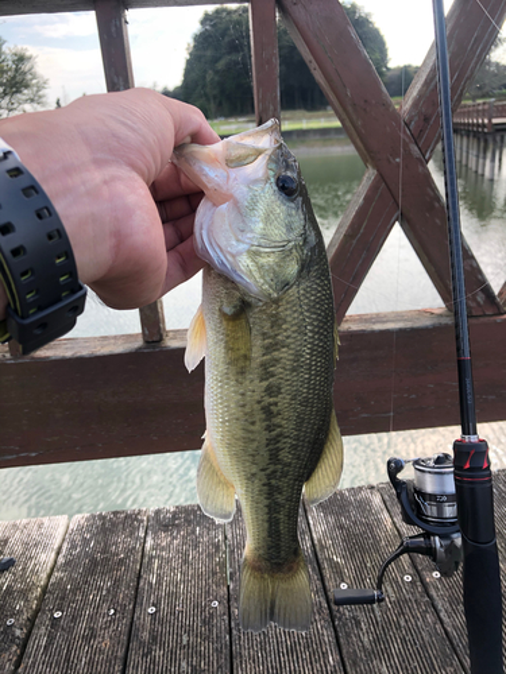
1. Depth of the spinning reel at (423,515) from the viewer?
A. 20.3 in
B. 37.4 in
A
